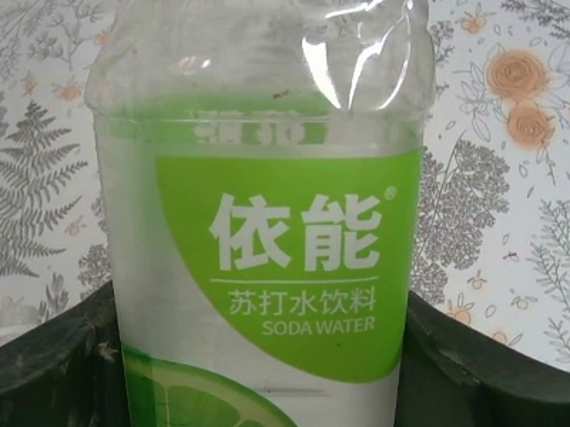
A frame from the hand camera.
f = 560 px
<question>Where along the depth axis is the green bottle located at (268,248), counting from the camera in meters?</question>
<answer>0.085 meters, roughly.</answer>
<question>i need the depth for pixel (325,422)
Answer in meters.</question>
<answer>Roughly 0.097 meters from the viewpoint.</answer>
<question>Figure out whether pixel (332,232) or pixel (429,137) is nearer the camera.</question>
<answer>I'd say pixel (332,232).</answer>
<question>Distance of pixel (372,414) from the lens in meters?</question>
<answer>Looks like 0.101 meters.</answer>
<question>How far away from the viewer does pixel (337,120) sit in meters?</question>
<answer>About 0.081 meters from the camera.</answer>
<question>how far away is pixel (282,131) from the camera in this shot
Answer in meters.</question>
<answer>0.081 meters, roughly.</answer>
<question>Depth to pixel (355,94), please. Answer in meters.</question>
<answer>The depth is 0.082 meters.</answer>
